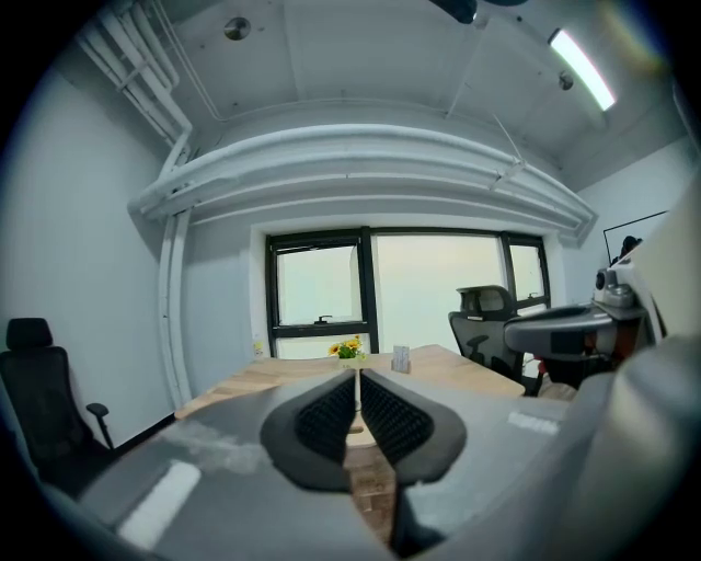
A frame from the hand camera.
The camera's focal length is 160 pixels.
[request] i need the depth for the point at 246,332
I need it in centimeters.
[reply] around 107.5 centimeters
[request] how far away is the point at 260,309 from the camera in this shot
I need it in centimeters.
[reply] around 123.7 centimeters
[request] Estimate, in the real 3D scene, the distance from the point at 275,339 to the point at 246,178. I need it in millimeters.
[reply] around 1303 millimeters
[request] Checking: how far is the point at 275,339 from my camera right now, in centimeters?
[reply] around 136.6 centimeters
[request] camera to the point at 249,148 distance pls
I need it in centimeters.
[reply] around 66.3 centimeters
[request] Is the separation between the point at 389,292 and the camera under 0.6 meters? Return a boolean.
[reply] false
